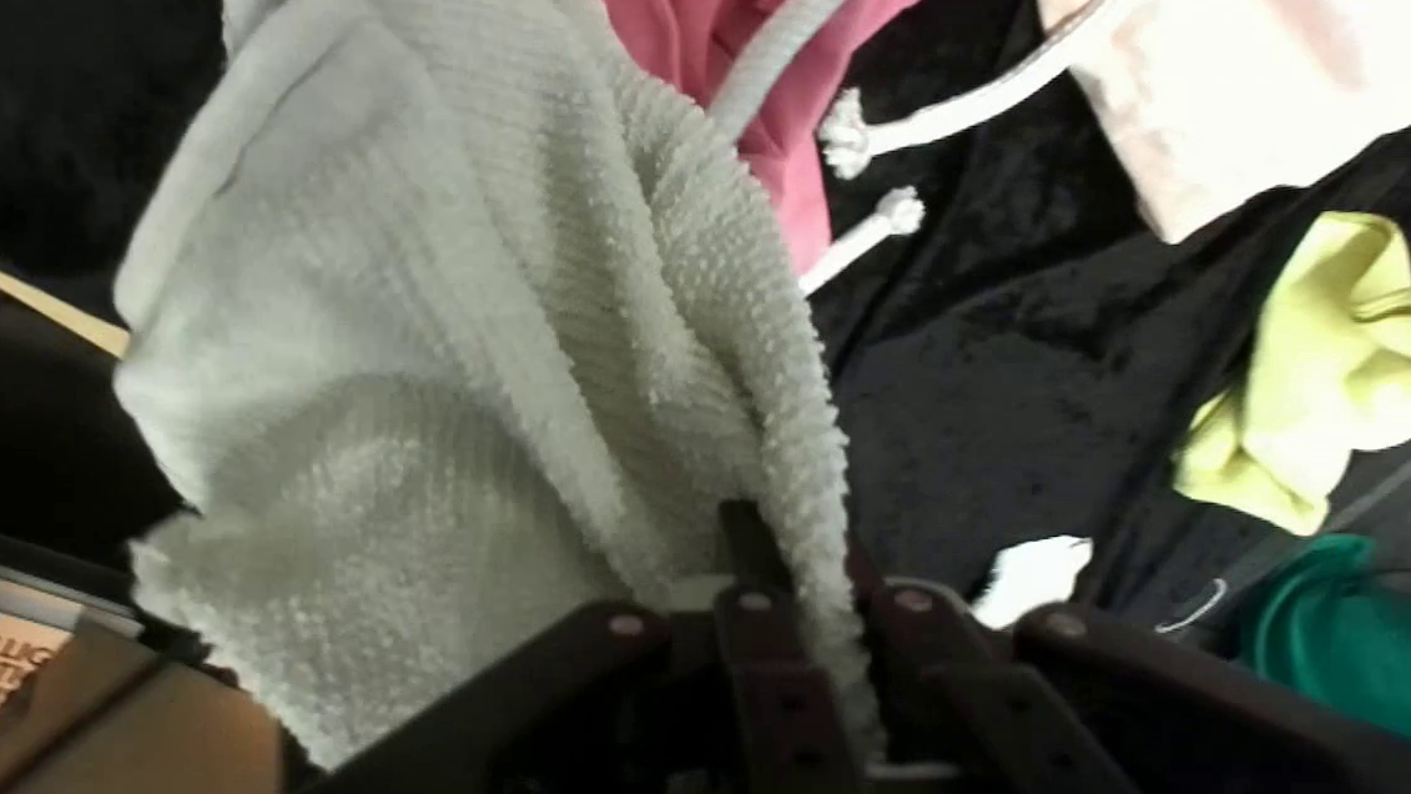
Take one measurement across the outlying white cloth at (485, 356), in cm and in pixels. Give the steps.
Physical span ≈ 12.4 cm
Opposite edges: (120, 394), (809, 324)
Span in the image = √((809 − 120)² + (394 − 324)²) = 693 px
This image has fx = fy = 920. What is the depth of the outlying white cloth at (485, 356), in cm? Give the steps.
Depth = focal length × physical span ÷ span in the image = 920 × 12.4 ÷ 693 = 16.5 cm
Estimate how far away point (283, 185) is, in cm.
16.2
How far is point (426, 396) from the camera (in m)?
0.17
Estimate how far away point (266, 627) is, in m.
0.15
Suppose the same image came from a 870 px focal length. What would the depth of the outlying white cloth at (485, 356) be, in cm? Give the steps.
Depth = focal length × physical span ÷ span in the image = 870 × 12.4 ÷ 693 = 15.6 cm
